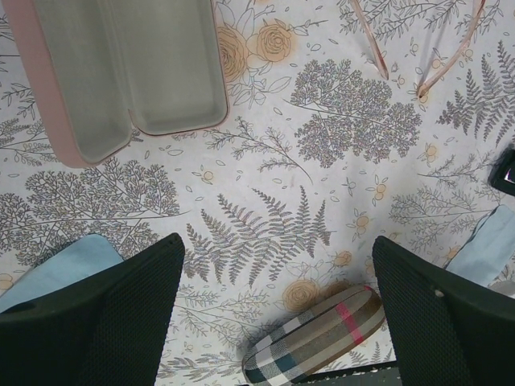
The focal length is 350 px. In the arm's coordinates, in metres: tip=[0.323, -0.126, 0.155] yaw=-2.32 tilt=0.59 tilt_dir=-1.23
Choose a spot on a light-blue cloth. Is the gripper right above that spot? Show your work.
Light-blue cloth: pixel (89, 256)
Where the gripper would land: (228, 158)
Offset right in the picture ≈ -0.116 m
Offset up in the picture ≈ -0.074 m
Picture right, in the arm's axes = (cos(yaw), sin(yaw)) = (cos(-2.32), sin(-2.32)) = (-0.681, -0.732)
Picture up, in the arm's axes = (-sin(yaw), cos(yaw)) = (0.732, -0.681)
Move = offset right × picture right + offset up × picture up = -0.116 × (-0.681, -0.732) + (-0.074) × (0.732, -0.681) = (0.025, 0.135) m
Goal = tip + move = (0.323, -0.126) + (0.025, 0.135) = (0.348, 0.009) m
Distance to move = √(0.025² + 0.135²) = 0.137 m
Lined up (within 0.02 m)? 0.137 ≥ 0.02, so no
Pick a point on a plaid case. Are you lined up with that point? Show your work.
Plaid case: pixel (331, 329)
Where the gripper would land: (228, 158)
Offset right in the picture ≈ 0.084 m
Offset up in the picture ≈ -0.166 m
Picture right, in the arm's axes = (cos(yaw), sin(yaw)) = (cos(-2.32), sin(-2.32)) = (-0.681, -0.732)
Picture up, in the arm's axes = (-sin(yaw), cos(yaw)) = (0.732, -0.681)
Move = offset right × picture right + offset up × picture up = 0.084 × (-0.681, -0.732) + (-0.166) × (0.732, -0.681) = (-0.179, 0.052) m
Goal = tip + move = (0.323, -0.126) + (-0.179, 0.052) = (0.144, -0.074) m
Distance to move = √((-0.179)² + 0.052²) = 0.186 m
Lined up (within 0.02 m)? 0.186 ≥ 0.02, so no
